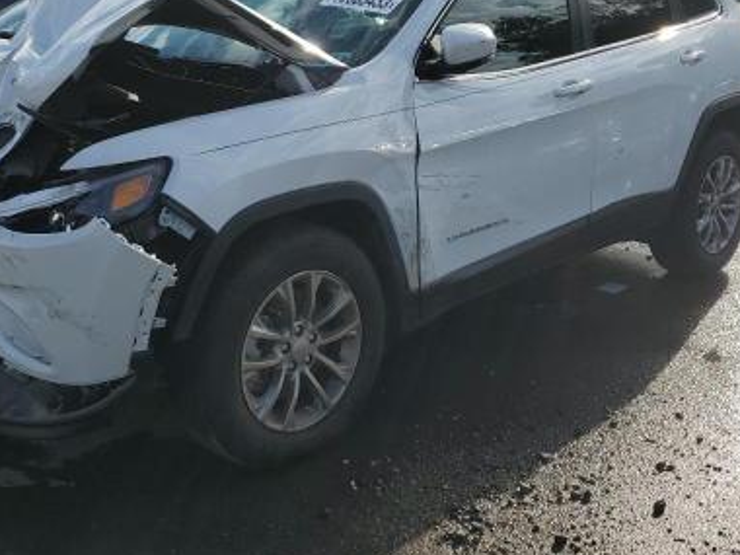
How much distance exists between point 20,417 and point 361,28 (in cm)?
191

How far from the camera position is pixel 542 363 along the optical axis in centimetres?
442

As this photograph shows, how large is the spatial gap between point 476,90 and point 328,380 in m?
1.26

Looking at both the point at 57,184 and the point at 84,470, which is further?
the point at 84,470

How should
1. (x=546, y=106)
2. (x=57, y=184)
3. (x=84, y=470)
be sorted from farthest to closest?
(x=546, y=106) > (x=84, y=470) > (x=57, y=184)

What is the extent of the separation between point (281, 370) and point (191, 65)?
122cm

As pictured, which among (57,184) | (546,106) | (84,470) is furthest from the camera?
(546,106)

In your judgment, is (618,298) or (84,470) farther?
(618,298)

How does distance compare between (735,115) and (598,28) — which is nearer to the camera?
(598,28)

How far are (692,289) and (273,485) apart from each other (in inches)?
117

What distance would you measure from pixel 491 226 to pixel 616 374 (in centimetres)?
91

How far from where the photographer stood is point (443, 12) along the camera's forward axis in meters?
3.77

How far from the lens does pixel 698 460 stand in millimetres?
3632

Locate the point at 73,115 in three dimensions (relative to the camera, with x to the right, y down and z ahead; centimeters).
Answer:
(-98, -53, 318)

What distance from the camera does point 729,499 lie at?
11.1ft

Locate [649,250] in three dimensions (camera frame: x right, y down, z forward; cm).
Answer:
(167, -17, 595)

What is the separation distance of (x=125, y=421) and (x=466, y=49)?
1.91m

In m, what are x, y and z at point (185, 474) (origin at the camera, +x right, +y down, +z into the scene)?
(-0.64, 0.68, 3.44)

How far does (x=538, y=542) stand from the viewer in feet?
10.2

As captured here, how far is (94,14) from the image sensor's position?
3198 millimetres

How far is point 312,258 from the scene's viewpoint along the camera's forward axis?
3.27 metres

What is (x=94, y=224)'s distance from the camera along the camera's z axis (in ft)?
9.05

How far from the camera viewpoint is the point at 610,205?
463cm
